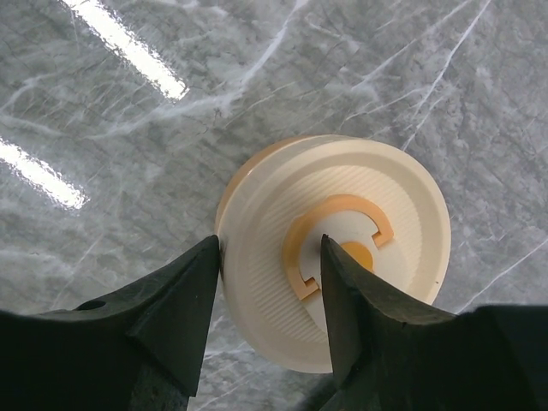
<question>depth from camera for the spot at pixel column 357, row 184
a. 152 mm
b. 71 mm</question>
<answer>a.</answer>
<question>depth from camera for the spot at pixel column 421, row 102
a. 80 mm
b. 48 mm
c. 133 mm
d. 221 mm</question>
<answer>d.</answer>
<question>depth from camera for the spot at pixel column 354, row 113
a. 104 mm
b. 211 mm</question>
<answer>b.</answer>
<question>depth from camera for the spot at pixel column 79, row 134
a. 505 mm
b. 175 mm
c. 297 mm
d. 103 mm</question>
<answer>b.</answer>
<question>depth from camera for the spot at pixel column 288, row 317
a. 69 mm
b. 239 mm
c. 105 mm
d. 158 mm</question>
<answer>d.</answer>
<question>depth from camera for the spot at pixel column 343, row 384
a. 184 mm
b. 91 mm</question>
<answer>b.</answer>
